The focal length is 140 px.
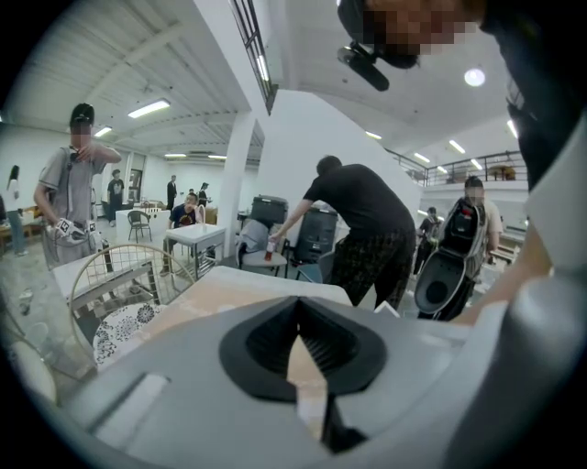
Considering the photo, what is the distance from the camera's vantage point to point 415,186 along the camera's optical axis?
2.805m

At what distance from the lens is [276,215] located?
211.9cm

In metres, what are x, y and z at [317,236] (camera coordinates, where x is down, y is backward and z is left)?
(0.142, -2.170, -0.383)

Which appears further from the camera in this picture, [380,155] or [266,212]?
[380,155]

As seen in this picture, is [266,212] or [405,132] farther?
[405,132]

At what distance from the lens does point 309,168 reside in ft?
8.903

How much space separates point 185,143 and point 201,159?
3.115ft

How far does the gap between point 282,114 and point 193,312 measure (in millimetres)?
3543

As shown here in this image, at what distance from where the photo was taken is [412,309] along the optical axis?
154.0 cm

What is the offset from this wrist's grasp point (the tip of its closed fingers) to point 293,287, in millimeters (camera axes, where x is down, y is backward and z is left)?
(212, -476, 7)

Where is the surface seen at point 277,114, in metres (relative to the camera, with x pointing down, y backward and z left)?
(-2.499, -2.542, 0.359)

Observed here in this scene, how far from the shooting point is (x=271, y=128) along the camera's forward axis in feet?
8.495

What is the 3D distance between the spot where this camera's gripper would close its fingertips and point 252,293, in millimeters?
462

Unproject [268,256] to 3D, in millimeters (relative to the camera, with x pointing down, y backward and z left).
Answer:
(268, -1280, 241)

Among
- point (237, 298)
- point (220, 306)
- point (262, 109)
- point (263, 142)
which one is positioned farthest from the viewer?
point (263, 142)

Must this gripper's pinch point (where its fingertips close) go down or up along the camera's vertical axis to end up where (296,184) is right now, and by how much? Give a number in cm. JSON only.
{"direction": "up", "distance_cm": 94.6}

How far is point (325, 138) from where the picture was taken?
261.4cm

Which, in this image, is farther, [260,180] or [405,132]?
[405,132]

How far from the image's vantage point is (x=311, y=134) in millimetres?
2596

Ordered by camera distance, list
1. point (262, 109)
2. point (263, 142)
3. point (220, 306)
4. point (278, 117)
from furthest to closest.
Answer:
point (263, 142) → point (278, 117) → point (262, 109) → point (220, 306)

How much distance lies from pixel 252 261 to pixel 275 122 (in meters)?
2.938

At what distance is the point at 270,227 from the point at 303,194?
1.456 metres

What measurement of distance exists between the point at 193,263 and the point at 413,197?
4.602 m

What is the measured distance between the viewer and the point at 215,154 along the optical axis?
163.21 inches

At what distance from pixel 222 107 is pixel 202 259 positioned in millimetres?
2772

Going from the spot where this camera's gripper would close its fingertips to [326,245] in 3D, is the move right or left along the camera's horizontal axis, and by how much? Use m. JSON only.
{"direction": "right", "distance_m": 0.532}

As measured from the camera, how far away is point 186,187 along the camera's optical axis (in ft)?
15.211
